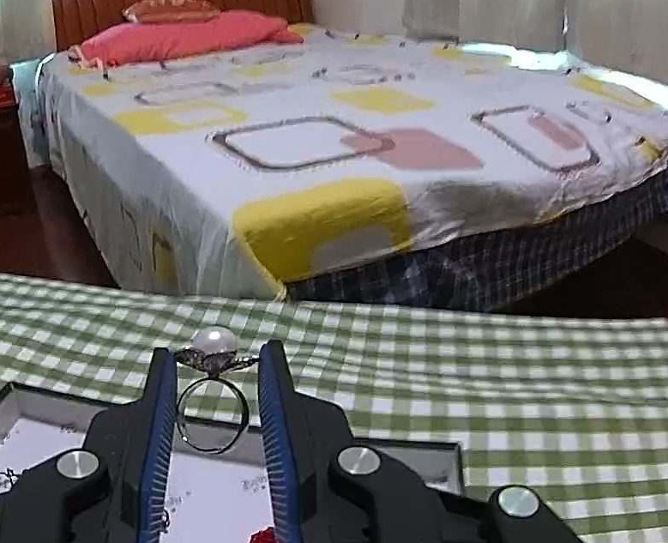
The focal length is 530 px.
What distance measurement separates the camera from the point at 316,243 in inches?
22.55

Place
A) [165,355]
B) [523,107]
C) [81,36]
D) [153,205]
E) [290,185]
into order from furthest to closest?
[81,36]
[523,107]
[153,205]
[290,185]
[165,355]

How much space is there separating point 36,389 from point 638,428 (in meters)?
0.471

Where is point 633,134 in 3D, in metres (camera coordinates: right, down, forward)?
(0.719, -0.293, 1.058)

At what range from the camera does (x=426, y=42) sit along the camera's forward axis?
200.1cm

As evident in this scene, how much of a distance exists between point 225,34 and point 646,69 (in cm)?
160.6

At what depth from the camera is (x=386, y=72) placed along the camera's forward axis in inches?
53.07

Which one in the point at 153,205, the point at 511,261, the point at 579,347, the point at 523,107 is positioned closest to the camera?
the point at 579,347

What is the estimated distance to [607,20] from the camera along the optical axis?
133.2cm

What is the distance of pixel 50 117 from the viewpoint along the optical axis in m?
1.673

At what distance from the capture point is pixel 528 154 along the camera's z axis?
2.818ft

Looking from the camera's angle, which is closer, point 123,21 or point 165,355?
point 165,355

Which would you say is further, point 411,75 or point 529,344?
point 411,75

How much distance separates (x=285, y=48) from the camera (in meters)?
1.958

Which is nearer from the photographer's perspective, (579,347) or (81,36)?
(579,347)

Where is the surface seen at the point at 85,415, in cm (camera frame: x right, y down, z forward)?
(-17.6, 10.9, 34.2)

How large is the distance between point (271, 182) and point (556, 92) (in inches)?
37.76

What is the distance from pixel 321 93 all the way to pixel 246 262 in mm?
665

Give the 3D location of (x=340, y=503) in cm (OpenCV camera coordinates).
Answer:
(0.2, 3.5, 7.4)

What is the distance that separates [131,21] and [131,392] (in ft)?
6.972

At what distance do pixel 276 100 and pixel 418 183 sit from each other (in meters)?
0.491

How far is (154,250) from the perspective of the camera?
2.457ft

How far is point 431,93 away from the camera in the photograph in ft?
3.722
